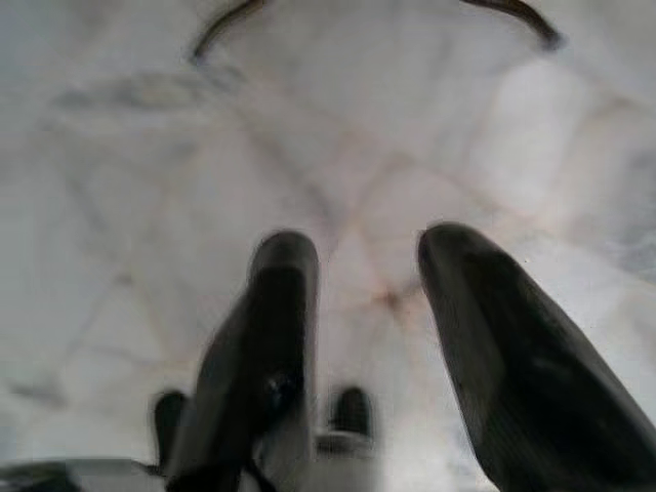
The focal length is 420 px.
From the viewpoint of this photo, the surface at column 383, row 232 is 649 mm away.
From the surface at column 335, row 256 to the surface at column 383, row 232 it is 85 mm.
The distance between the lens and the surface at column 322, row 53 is 782 mm.
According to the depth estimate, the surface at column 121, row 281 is 727 mm from the camera.
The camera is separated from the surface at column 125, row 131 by 786 mm.
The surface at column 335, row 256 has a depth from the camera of 652 mm.
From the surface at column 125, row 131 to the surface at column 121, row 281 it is 288 mm.
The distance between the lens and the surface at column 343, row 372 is 614 mm.
